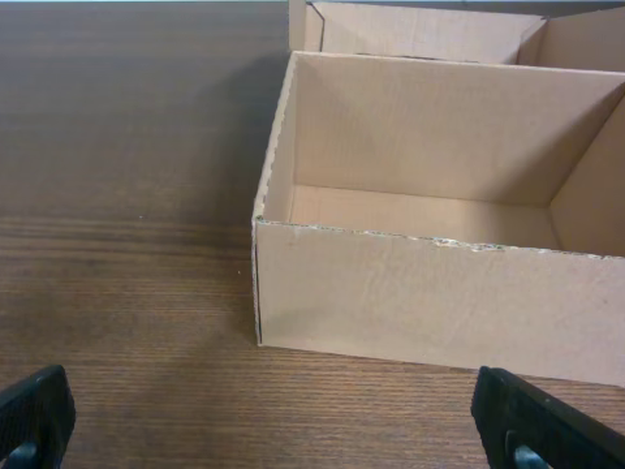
- From the jaws, how far left or right is the box at pixel x=475, y=203?
(A) right 143mm
(B) left 143mm
- A
